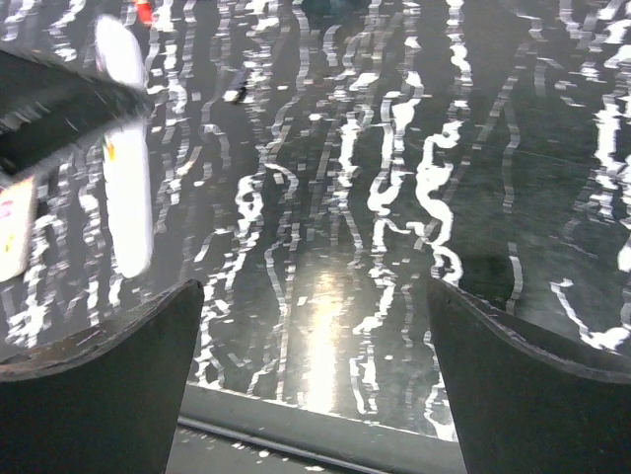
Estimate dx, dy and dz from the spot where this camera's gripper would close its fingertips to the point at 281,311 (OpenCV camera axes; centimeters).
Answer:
(-3.2, 4.3, 19.4)

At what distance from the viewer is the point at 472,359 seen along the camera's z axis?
0.11 m

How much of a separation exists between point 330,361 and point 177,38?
1.250ft

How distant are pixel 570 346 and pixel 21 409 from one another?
104mm

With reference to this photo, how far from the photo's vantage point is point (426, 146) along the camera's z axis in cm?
31.3

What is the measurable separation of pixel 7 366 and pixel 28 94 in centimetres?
15.0

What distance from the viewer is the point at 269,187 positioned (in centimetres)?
36.2

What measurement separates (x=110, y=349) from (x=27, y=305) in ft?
1.63

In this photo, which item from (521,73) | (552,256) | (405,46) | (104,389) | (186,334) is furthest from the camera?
(405,46)

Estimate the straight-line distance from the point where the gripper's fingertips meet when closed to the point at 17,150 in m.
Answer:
0.15

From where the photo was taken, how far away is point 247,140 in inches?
14.80

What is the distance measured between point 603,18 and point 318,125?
226 mm

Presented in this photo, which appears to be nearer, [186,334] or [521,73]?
[186,334]

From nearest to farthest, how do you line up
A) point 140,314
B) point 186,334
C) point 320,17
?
1. point 140,314
2. point 186,334
3. point 320,17

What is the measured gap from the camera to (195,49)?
1.361ft

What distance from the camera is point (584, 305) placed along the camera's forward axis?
261mm

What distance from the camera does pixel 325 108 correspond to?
35.0 centimetres

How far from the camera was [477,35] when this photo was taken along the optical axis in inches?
12.11

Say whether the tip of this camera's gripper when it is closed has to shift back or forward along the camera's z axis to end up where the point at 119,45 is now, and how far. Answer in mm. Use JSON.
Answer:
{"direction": "forward", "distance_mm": 50}

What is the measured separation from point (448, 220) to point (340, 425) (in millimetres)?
186

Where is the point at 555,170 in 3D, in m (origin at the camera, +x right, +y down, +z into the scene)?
(0.171, -0.051, 0.277)

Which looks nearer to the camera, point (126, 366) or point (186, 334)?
point (126, 366)

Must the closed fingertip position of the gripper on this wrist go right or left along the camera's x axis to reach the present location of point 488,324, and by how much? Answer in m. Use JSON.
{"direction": "right", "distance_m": 0.045}

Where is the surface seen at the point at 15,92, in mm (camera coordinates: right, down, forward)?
(-132, -65, 166)

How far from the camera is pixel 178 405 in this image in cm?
12.3

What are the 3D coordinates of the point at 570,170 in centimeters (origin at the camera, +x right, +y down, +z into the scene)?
(17.9, -5.1, 27.3)

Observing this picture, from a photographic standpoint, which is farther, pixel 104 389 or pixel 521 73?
pixel 521 73
